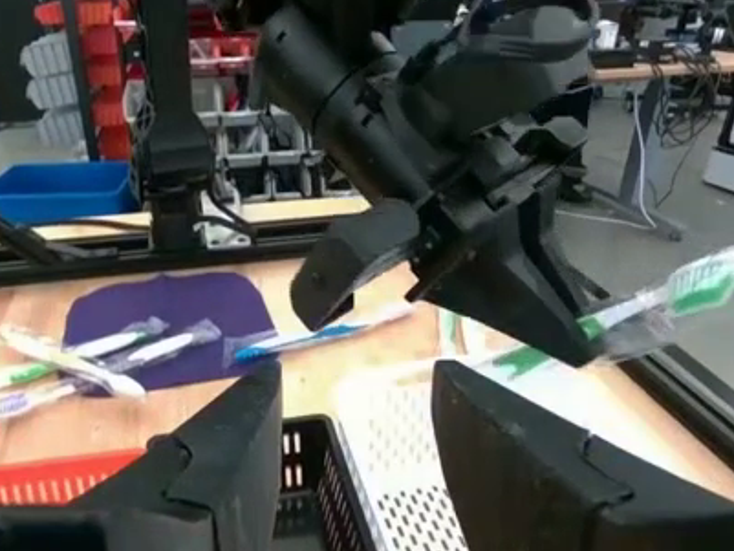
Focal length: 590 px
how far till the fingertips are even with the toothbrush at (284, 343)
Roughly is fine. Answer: around 37 centimetres
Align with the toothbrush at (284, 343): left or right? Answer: left
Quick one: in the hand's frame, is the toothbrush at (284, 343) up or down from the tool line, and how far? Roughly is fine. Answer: down: 18 centimetres
